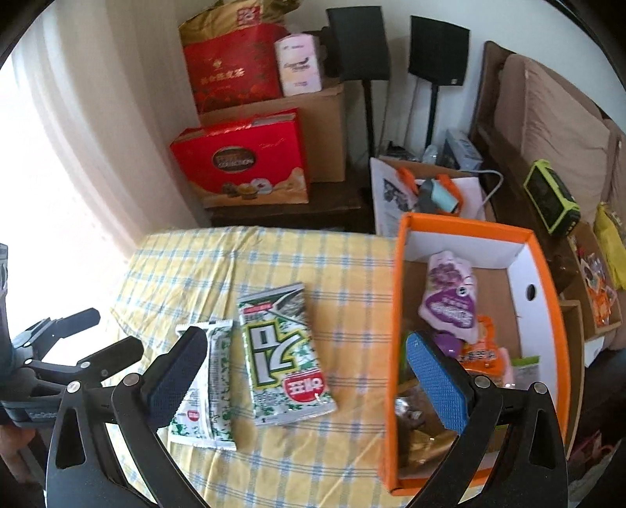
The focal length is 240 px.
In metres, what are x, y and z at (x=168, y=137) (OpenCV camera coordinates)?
(-0.347, -0.308, 0.475)

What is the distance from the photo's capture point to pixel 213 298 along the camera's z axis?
0.913ft

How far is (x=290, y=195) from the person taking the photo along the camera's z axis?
601 mm

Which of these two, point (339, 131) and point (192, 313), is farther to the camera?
point (339, 131)

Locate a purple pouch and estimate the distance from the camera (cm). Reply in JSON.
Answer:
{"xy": [450, 297], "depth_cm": 21.1}

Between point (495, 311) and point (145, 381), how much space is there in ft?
1.042

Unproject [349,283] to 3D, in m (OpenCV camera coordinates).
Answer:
(0.049, 0.027, 0.269)

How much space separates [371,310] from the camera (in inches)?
9.72

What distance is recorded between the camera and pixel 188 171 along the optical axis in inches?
21.63

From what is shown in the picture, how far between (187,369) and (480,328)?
260mm

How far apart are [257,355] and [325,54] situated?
774mm

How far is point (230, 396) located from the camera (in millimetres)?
208

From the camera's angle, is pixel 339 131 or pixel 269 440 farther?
pixel 339 131

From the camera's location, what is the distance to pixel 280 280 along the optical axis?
0.283 meters

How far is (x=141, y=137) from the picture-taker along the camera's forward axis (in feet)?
1.113

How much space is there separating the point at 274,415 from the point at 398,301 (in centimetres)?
15.0

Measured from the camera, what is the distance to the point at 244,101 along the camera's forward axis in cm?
48.4

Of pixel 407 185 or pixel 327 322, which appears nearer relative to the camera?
pixel 327 322
